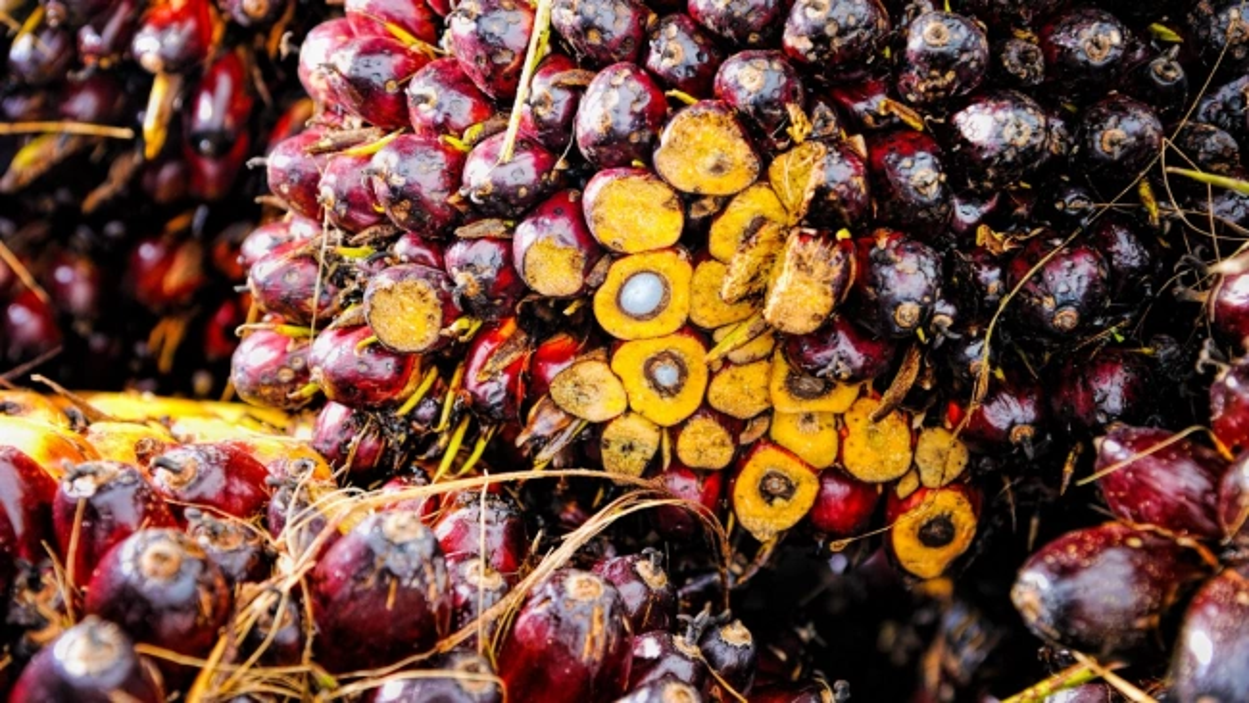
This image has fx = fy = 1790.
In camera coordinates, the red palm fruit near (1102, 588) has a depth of 37 cm.
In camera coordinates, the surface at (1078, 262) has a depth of 44 cm.
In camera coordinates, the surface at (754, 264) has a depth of 45 cm.
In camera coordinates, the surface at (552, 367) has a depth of 48 cm.
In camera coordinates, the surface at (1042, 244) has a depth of 45 cm.
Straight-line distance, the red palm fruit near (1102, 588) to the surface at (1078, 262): 10 cm.
